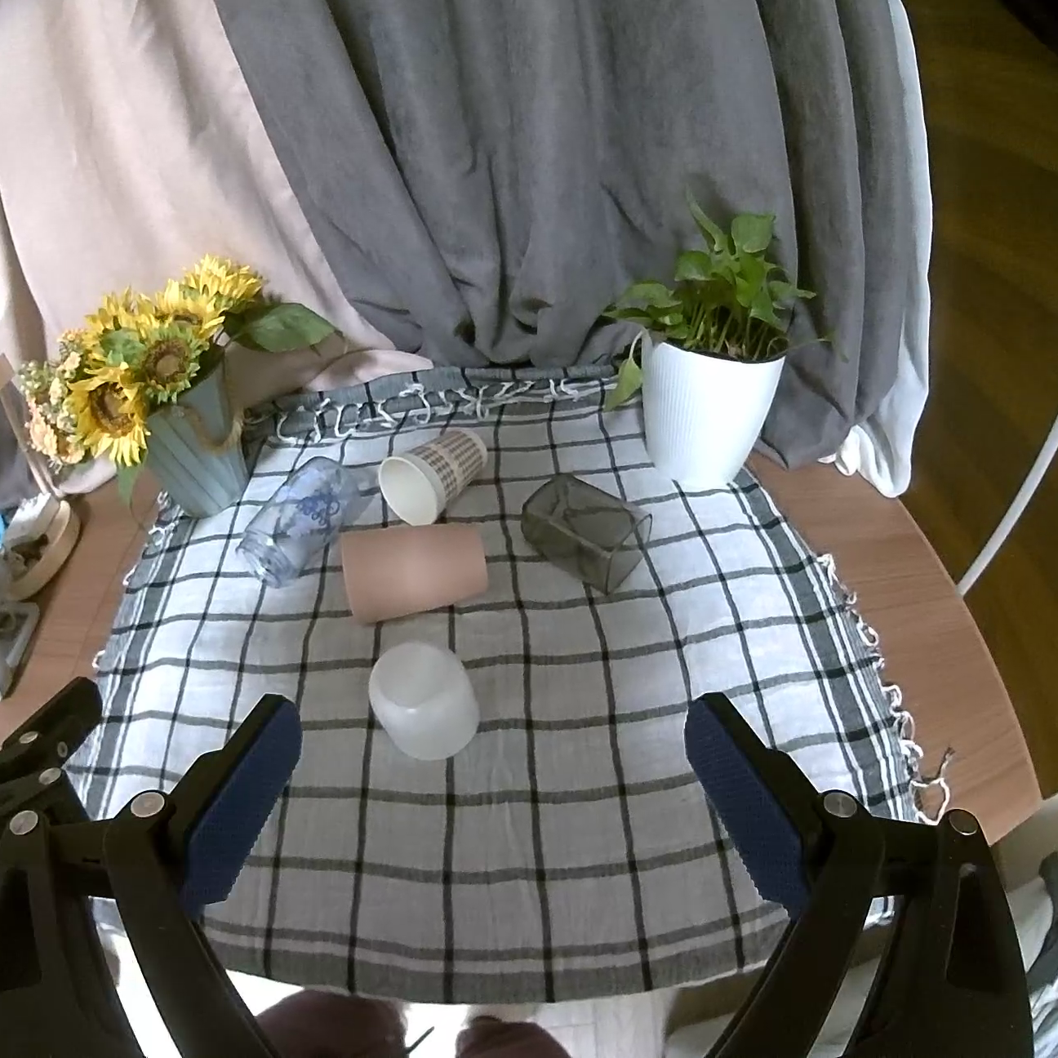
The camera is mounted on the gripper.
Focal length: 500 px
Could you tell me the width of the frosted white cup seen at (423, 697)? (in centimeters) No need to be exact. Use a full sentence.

Side to side, the width of the frosted white cup seen at (423, 697) is about 6 cm.

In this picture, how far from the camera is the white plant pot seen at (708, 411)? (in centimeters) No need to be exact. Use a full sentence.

The distance from the camera to the white plant pot seen at (708, 411) is 41 cm.

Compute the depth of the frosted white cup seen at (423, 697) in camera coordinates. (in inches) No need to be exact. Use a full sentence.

The frosted white cup seen at (423, 697) is at a depth of 11 in.

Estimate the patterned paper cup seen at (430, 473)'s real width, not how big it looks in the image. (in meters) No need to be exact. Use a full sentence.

The breadth of the patterned paper cup seen at (430, 473) is about 0.06 m.

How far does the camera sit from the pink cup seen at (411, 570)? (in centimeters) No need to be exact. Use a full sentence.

Relative to the camera, the pink cup seen at (411, 570) sits at a depth of 37 cm.

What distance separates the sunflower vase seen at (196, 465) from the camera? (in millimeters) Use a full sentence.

The estimated depth of the sunflower vase seen at (196, 465) from the camera is 469 mm.

